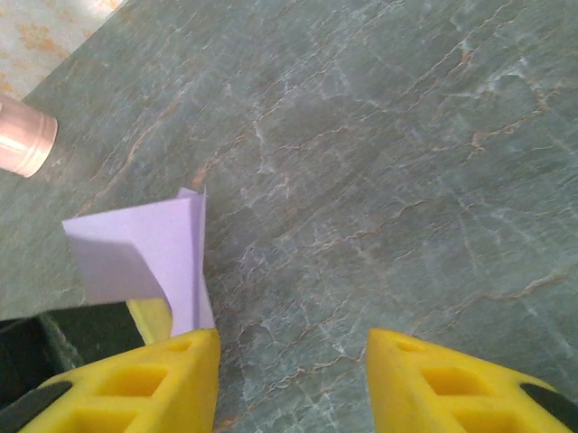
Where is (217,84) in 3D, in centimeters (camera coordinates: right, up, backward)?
(-6.5, 11.1, -30.1)

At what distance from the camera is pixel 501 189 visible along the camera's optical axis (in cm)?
15.6

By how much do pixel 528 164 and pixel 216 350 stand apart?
14.9cm

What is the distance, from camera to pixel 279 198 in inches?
8.79

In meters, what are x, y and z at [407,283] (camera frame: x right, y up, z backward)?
(0.054, -0.033, -0.165)

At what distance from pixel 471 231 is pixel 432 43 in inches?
4.41

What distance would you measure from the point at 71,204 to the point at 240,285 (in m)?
0.270

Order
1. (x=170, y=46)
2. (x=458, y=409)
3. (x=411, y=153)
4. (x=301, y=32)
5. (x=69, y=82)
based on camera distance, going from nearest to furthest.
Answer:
(x=458, y=409), (x=411, y=153), (x=301, y=32), (x=170, y=46), (x=69, y=82)

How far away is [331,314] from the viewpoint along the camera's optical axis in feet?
0.592

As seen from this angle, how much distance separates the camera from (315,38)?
252 millimetres

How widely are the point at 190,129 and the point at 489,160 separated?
23.2 centimetres

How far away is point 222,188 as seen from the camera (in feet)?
0.838

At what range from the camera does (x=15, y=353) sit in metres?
0.132

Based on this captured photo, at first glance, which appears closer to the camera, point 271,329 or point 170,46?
point 271,329

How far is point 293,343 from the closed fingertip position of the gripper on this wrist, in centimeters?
9.9

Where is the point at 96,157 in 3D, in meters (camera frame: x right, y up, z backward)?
(-0.215, 0.062, -0.384)

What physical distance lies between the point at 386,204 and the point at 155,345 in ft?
0.444

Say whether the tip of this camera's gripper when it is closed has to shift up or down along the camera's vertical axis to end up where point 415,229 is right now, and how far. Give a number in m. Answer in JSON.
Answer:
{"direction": "up", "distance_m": 0.027}

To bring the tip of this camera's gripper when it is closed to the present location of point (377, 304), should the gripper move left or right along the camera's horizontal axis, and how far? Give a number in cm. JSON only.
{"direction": "right", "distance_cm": 4.1}

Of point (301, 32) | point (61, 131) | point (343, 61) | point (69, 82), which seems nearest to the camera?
point (343, 61)

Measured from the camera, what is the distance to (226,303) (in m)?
0.221

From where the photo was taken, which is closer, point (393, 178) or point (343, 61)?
point (393, 178)

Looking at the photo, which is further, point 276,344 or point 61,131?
point 61,131

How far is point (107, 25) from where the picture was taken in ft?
1.635

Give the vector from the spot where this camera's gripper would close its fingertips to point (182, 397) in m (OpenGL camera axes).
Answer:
(-0.021, 0.001, 0.027)

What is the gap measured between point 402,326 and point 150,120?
30.0cm

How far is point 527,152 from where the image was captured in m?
0.154
